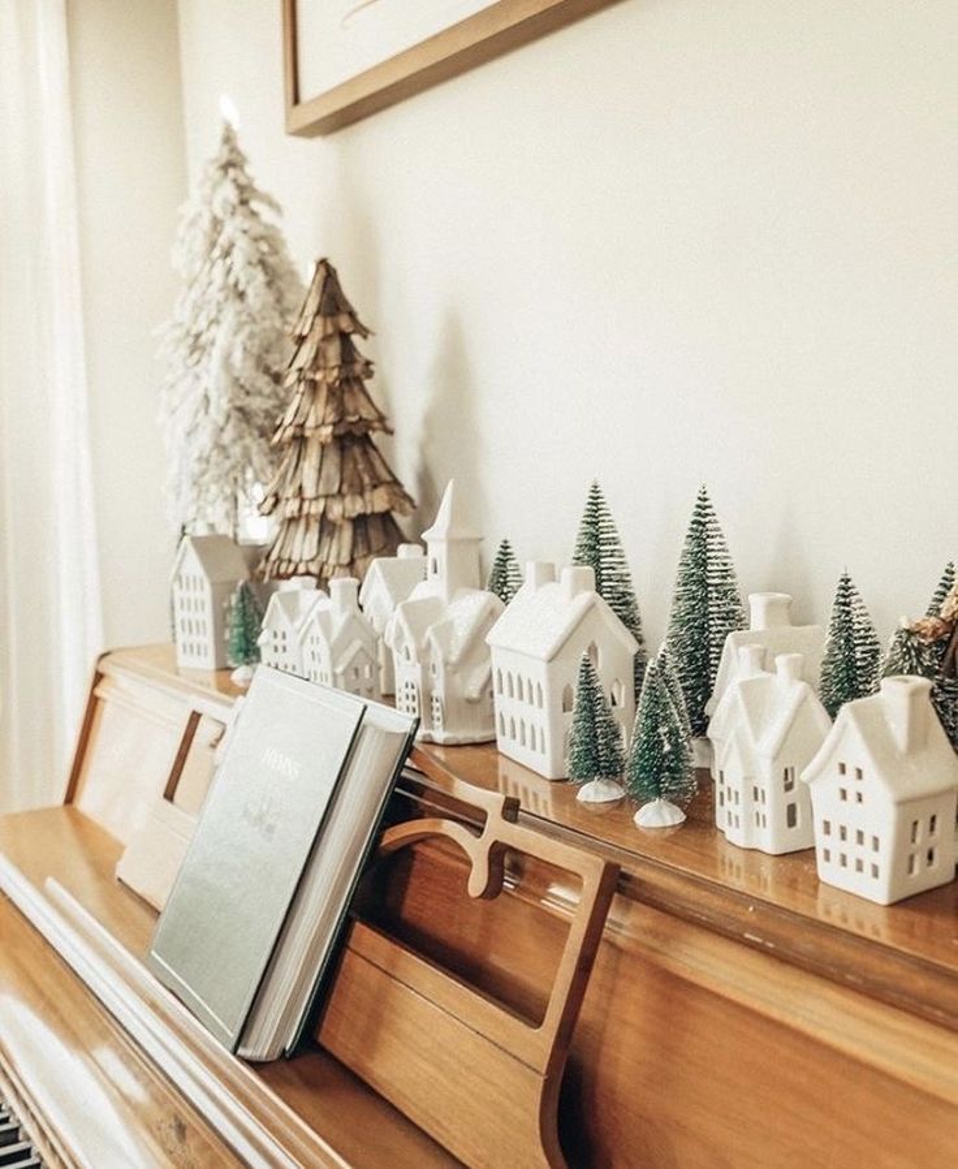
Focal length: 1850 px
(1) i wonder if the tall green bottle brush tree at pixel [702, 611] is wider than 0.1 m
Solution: No
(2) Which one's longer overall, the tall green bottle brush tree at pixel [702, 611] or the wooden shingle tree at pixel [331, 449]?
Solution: wooden shingle tree
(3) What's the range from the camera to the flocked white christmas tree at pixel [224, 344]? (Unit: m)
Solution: 1.55
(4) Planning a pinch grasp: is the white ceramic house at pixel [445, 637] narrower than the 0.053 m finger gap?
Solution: No
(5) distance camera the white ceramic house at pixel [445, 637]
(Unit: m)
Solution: 1.24
